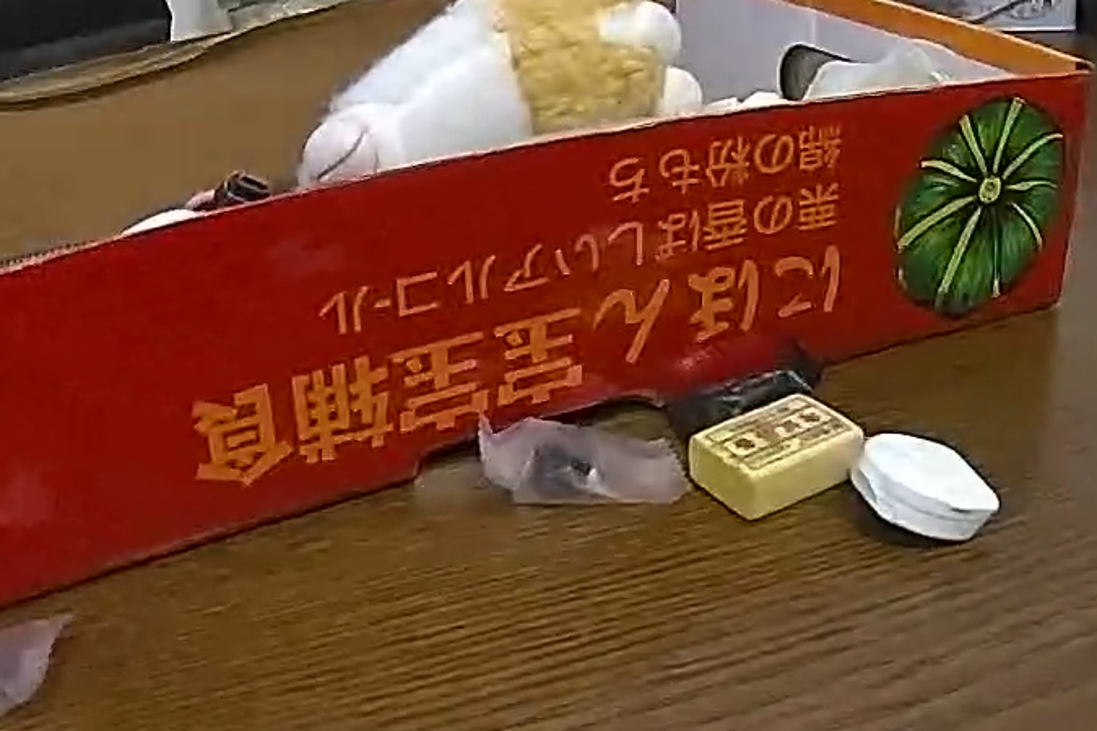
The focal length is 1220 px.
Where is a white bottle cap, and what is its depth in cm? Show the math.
Pixel: (920, 484)
Endpoints: (859, 458), (988, 516)
Span in pixels = √((988 - 859)² + (516 - 458)²) = 141 px
Physical span ≈ 2.8 cm
Depth = focal length × physical span / span in pixels = 1220 × 2.8 / 141 = 24.2 cm
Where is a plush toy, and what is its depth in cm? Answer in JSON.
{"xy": [559, 38], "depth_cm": 31.5}
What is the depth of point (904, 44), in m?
0.359
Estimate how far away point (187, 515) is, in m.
0.236
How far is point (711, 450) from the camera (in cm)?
24.9
